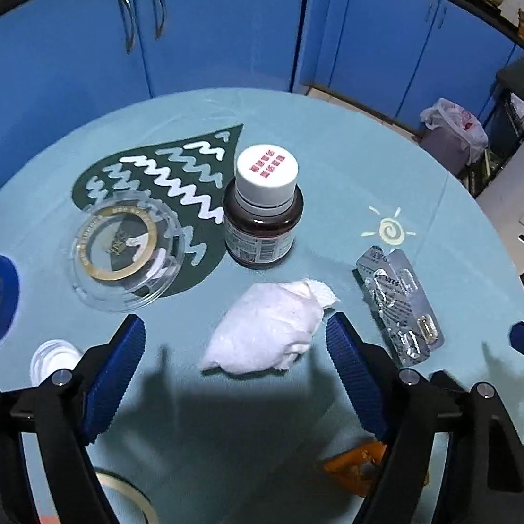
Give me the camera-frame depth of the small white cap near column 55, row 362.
144 mm, roughly.
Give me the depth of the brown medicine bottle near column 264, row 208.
140 mm, roughly.
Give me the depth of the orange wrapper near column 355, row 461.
114 mm, roughly.
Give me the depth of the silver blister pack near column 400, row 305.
156 mm, roughly.
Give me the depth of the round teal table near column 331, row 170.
229 mm, roughly.
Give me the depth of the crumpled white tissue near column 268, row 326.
131 mm, roughly.
